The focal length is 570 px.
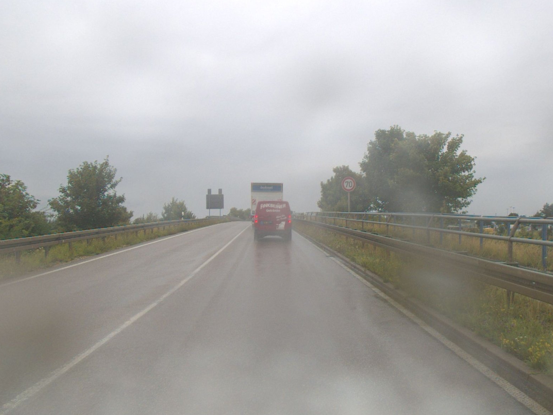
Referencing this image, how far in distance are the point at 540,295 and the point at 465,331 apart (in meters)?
1.01

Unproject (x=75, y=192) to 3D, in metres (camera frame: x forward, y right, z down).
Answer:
(36.00, -12.53, -0.87)

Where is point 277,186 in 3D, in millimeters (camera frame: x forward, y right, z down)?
(45069, 99, -1562)

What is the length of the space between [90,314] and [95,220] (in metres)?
28.9

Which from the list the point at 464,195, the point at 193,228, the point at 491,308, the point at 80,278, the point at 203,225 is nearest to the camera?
the point at 491,308

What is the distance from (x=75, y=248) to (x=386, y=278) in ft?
39.5

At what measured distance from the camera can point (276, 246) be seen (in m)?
27.0

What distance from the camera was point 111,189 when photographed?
125 feet

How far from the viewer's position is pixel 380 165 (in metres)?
42.0

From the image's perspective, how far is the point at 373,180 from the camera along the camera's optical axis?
41478mm

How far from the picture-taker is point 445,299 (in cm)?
862

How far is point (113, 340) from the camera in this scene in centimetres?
682

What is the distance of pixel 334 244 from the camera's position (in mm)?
21876

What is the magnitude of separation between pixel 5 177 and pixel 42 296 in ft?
44.4

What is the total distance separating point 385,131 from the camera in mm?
42667

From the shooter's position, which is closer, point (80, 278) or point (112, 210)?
point (80, 278)

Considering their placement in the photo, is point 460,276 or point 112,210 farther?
point 112,210

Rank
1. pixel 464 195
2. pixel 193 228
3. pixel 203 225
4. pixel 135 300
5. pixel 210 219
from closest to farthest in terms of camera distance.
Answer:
pixel 135 300 < pixel 464 195 < pixel 193 228 < pixel 203 225 < pixel 210 219

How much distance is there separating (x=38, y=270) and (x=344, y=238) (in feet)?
41.9

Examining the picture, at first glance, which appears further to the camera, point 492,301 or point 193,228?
point 193,228

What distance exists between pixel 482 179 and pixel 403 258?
21001 mm

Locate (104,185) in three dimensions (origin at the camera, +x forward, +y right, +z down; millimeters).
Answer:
(36936, -11027, -1349)

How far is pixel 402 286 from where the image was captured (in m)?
10.6
